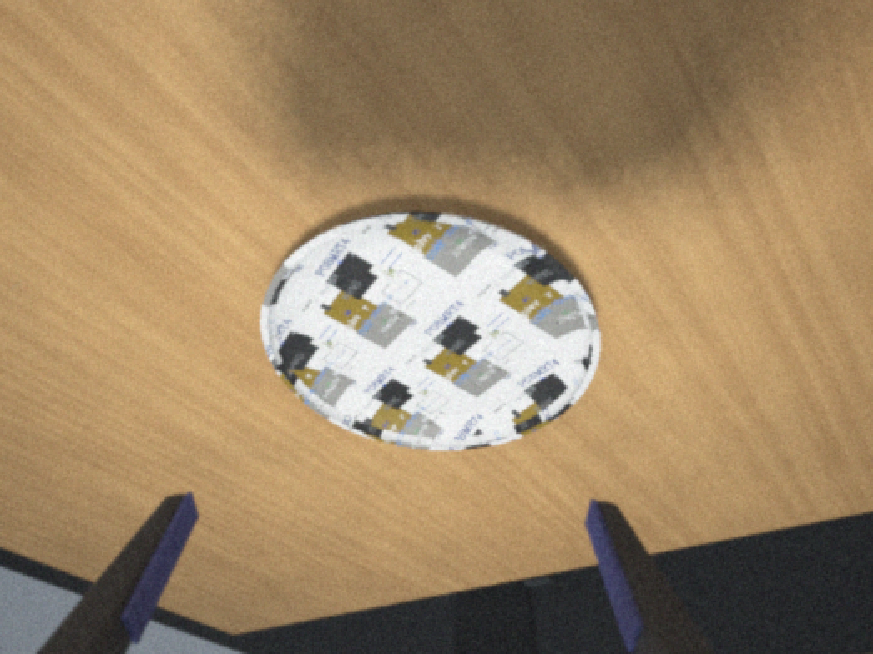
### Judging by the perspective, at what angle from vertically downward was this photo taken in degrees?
44

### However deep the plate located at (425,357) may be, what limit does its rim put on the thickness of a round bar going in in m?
0.156

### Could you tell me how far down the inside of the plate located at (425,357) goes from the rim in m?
0.011

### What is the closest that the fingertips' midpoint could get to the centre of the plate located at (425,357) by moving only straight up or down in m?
0.083

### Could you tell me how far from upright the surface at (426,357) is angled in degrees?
90

